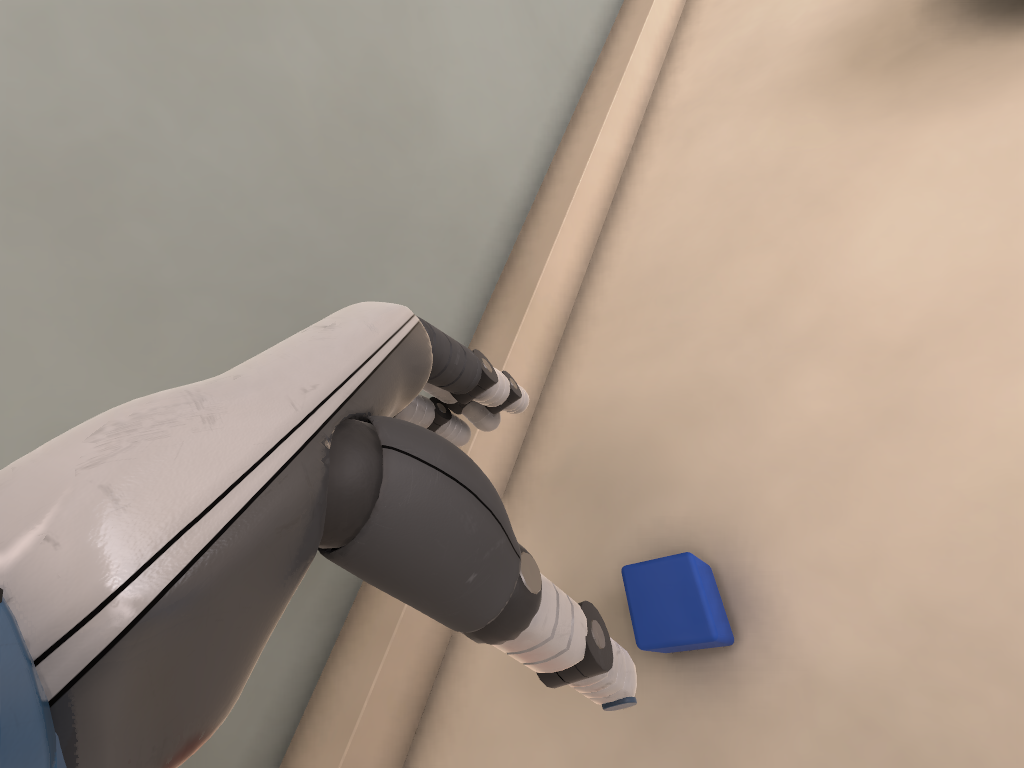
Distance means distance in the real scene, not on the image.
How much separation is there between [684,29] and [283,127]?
2.236ft

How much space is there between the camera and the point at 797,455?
0.990 ft

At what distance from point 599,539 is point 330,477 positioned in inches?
12.17

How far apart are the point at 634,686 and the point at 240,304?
341mm

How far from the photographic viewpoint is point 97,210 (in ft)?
0.835

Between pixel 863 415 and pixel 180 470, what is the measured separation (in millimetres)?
371

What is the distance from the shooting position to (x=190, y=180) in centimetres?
28.7

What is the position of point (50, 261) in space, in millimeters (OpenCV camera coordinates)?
(-265, -70, 241)

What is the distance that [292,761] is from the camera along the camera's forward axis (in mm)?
346

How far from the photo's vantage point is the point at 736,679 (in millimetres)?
263

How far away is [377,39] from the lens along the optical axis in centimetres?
38.1

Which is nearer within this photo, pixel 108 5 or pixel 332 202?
pixel 108 5

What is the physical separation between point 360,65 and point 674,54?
1.758 ft

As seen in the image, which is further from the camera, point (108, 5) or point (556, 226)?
point (556, 226)

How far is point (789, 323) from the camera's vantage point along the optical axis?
351 millimetres

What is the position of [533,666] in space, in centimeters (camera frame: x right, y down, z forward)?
(0.8, 9.9, 14.7)

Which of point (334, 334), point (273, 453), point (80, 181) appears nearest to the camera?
point (273, 453)

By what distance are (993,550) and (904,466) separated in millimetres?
55

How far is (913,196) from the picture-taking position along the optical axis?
1.119 feet

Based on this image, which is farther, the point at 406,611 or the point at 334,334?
the point at 406,611

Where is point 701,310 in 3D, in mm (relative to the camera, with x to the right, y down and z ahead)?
(183, -71, 406)

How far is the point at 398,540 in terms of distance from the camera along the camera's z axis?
9.9cm

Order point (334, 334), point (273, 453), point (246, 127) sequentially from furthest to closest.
point (246, 127)
point (334, 334)
point (273, 453)
